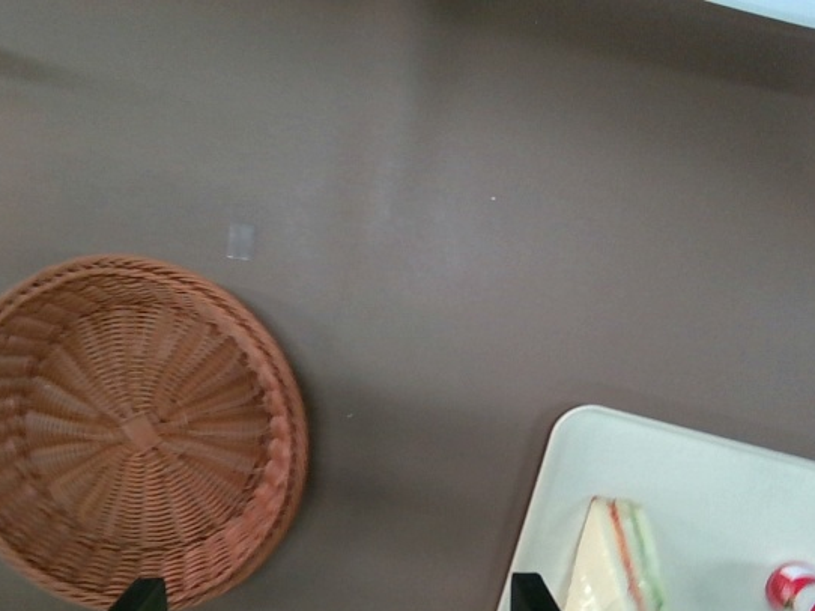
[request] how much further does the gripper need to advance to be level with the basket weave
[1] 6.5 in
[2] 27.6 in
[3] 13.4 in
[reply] 3
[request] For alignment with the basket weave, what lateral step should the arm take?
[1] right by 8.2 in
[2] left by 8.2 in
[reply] 2
